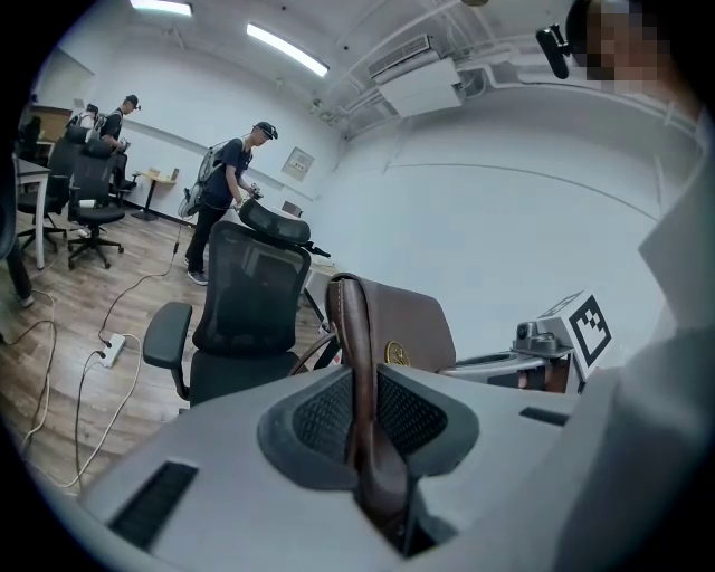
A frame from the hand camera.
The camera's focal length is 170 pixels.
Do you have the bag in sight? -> yes
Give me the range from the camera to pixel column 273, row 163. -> About 250.2 cm from the camera.
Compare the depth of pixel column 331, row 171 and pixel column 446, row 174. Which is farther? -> Pixel column 331, row 171, I'd say.
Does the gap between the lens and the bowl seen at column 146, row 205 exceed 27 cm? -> This photo doesn't show any bowl.
